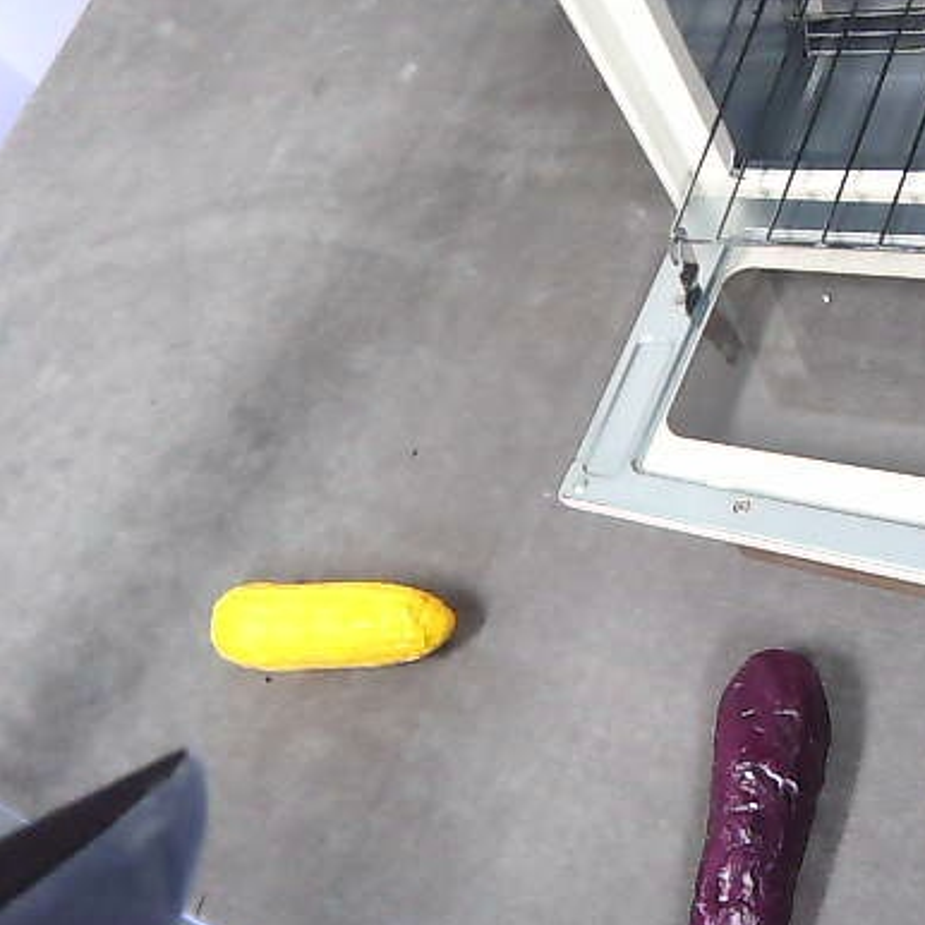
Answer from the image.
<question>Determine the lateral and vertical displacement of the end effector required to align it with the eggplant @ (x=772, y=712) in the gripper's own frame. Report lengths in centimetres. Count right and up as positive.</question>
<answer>[6.6, -11.9]</answer>
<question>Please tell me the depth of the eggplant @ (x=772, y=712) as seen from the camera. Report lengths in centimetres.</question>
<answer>39.3</answer>
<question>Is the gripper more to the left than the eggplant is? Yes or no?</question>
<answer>yes</answer>
